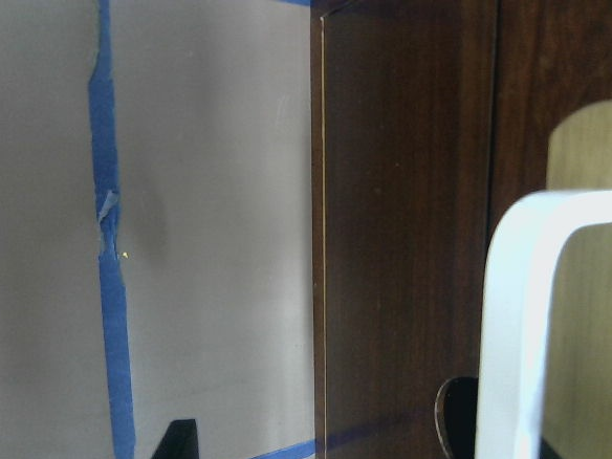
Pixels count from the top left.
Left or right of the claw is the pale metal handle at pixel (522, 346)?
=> right
